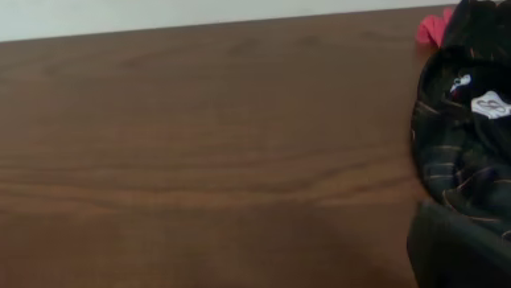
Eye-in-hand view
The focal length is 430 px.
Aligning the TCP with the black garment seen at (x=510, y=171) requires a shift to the right.
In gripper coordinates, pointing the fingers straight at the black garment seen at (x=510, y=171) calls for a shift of 21.0 centimetres right and 10.1 centimetres down.
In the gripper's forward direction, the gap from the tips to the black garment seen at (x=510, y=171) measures 16.3 centimetres.
